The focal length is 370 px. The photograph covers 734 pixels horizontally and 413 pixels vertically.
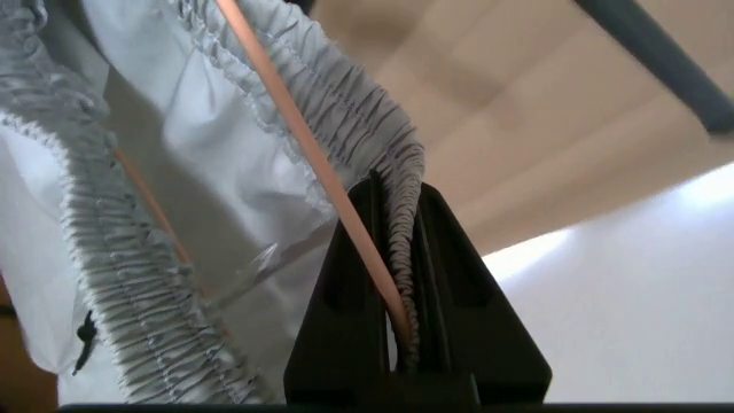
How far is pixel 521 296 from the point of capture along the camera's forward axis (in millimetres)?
938
